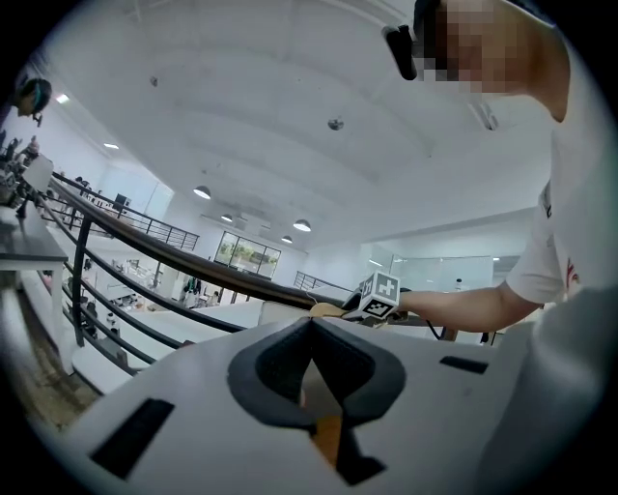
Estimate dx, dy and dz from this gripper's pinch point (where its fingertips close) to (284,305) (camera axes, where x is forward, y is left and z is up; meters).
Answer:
(0.402, 0.101, -0.162)

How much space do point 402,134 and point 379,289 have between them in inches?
116.89

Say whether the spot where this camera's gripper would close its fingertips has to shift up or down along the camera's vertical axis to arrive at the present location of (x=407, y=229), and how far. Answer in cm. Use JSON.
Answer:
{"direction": "up", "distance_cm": 34.4}

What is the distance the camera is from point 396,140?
2077 millimetres

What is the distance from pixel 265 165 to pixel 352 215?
296.3 centimetres

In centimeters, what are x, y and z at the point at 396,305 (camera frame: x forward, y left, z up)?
(25.9, -17.4, -11.6)

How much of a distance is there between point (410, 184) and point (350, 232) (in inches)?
78.63

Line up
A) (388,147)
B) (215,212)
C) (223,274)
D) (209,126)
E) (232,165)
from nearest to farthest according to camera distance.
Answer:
(223,274), (388,147), (209,126), (232,165), (215,212)

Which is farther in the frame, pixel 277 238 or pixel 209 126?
pixel 277 238

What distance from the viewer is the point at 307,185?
4.347m

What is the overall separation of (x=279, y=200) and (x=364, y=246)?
371.2cm

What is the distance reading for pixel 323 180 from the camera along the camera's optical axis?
154.80 inches

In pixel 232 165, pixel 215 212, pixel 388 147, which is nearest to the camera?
pixel 388 147

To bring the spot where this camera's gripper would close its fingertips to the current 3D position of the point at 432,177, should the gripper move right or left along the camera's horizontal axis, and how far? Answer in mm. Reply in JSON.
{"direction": "right", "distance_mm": 1983}

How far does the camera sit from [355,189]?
3891mm

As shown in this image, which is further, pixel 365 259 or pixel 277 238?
pixel 277 238

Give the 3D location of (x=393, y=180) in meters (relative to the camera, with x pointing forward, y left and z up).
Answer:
(2.763, -1.810, 1.453)

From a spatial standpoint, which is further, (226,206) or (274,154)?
(226,206)

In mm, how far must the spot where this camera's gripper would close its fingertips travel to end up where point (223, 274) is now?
534

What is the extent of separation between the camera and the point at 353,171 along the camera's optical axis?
3.260m

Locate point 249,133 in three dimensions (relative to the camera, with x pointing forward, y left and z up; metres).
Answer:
(2.836, 1.435, 2.707)

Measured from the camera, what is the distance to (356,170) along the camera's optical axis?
3.206 meters

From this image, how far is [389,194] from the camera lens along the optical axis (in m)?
2.782

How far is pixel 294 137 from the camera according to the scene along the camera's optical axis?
275.8 cm

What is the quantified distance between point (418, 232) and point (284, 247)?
19.705ft

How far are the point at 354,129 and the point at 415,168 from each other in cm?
135.0

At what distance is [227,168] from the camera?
13.867ft
